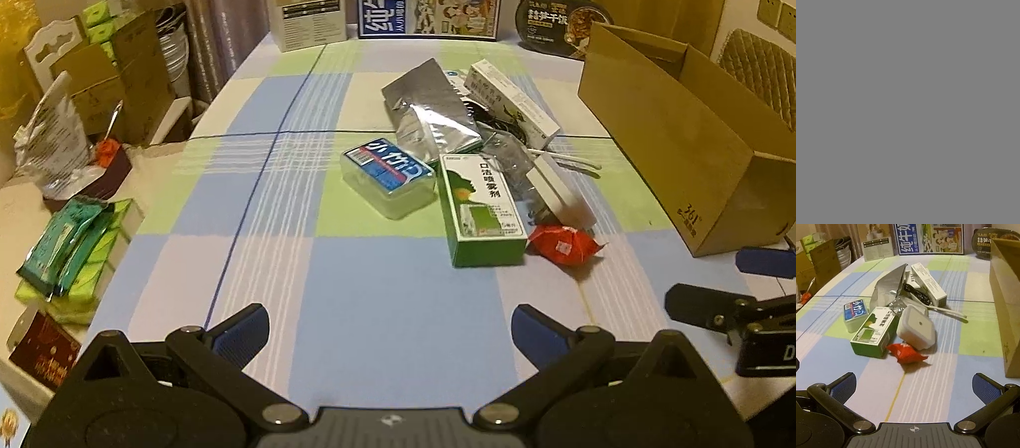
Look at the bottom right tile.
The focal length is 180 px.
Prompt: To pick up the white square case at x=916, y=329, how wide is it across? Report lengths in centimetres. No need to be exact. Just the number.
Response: 7

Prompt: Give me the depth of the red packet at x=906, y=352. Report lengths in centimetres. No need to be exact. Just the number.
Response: 26

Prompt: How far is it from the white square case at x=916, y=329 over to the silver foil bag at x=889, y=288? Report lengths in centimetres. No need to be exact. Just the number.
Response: 16

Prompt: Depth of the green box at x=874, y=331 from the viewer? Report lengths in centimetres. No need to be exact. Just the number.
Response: 31

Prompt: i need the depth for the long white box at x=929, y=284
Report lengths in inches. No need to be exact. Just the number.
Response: 15

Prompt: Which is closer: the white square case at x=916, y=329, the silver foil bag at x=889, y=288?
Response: white square case

